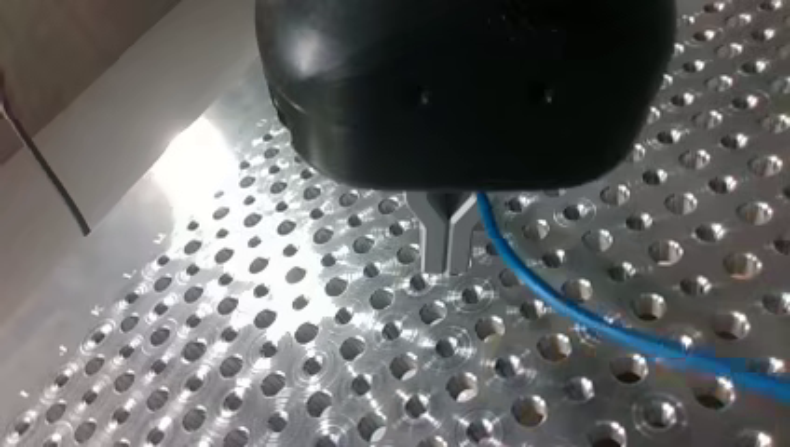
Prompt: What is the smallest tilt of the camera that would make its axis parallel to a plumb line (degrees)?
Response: 47 degrees

